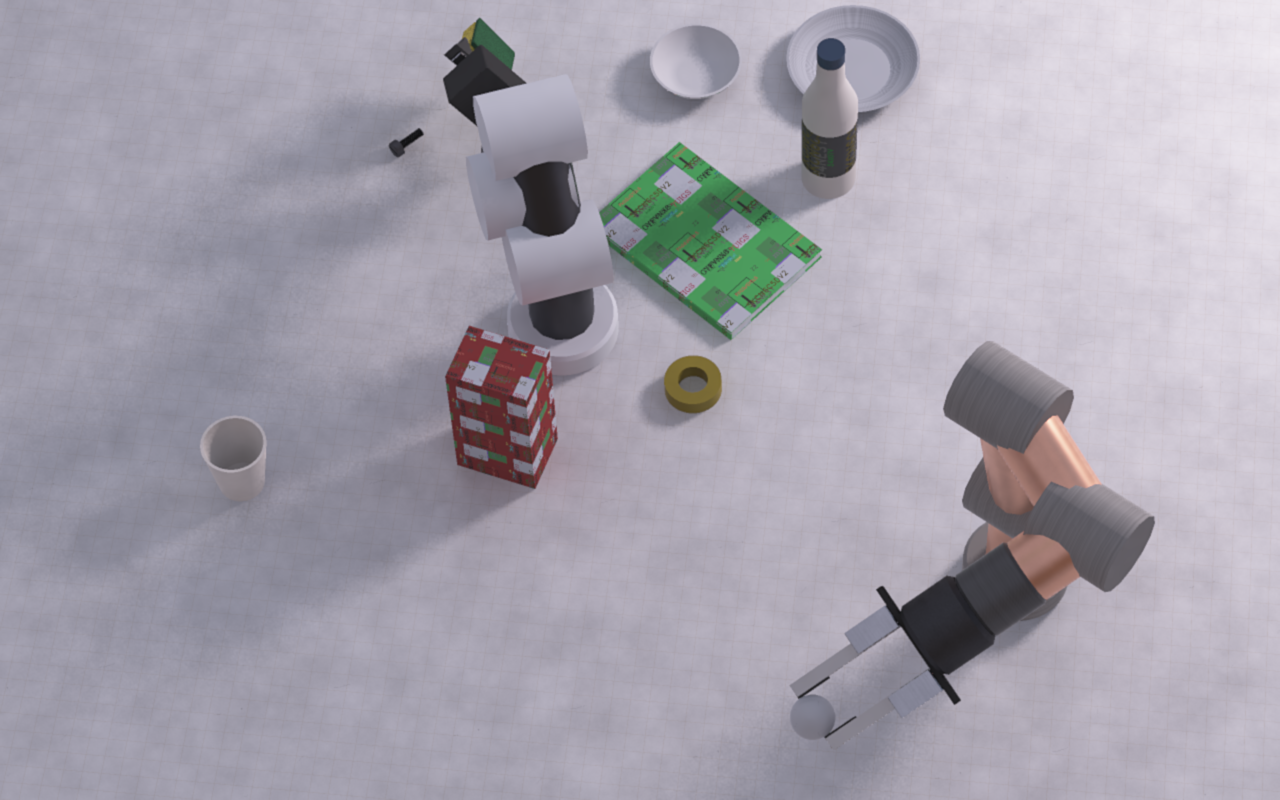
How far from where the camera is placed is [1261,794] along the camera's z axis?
12.536 ft

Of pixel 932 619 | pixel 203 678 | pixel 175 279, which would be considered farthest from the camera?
pixel 175 279

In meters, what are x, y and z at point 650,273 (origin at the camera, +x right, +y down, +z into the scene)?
(0.011, -0.137, 4.160)

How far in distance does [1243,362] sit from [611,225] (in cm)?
69.6

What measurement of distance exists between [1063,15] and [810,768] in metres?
0.988

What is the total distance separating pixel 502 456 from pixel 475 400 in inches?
3.96

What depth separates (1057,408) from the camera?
3.579 meters

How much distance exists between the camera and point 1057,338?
4111 millimetres

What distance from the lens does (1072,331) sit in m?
4.116

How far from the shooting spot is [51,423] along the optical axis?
4.093 metres

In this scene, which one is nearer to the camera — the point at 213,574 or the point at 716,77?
the point at 213,574

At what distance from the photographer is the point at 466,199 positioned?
13.879 ft

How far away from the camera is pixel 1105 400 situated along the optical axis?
4069 mm

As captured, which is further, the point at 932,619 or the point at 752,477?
the point at 752,477

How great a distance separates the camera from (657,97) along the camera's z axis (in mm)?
4296

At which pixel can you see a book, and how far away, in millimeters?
(706, 240), 4174 millimeters

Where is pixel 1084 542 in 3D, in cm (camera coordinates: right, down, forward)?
(40.8, 13.1, 353.5)

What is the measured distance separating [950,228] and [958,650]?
0.750 meters
